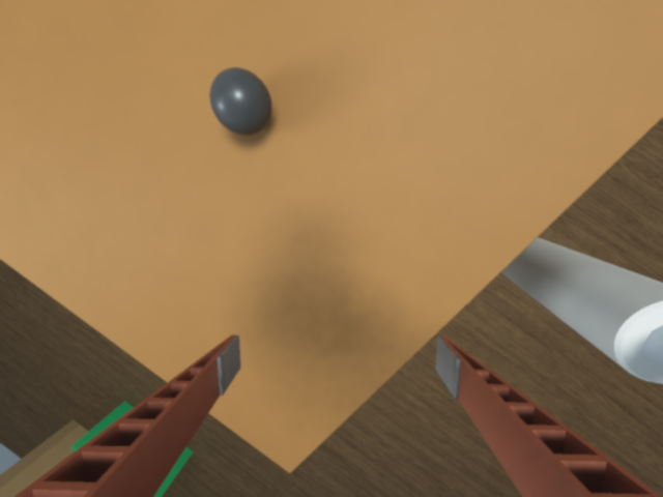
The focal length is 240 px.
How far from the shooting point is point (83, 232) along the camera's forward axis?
36.0 cm

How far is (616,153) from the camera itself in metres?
0.208

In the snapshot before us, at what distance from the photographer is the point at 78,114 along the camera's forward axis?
1.015 ft

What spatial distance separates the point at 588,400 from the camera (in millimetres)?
1196

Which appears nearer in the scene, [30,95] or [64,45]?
[64,45]

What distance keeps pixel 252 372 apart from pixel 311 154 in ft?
1.043

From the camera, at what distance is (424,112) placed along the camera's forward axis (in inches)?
9.05

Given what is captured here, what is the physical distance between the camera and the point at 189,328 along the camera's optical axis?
0.366 meters

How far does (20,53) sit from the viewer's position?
0.304 m

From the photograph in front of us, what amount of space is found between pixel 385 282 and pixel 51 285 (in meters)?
0.547

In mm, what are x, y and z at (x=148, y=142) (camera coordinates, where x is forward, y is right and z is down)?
(299, -225, -131)

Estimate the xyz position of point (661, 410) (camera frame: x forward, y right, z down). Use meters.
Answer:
(1.137, 1.549, 0.761)

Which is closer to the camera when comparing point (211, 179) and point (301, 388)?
point (211, 179)

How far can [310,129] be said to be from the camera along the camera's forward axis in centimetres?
25.5

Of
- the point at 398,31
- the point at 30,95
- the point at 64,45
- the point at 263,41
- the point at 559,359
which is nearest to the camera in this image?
the point at 398,31

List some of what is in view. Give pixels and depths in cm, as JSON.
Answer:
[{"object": "ball", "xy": [240, 101], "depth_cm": 21.1}]

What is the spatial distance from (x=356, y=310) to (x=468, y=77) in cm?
26.0

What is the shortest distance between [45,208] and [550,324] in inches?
67.26
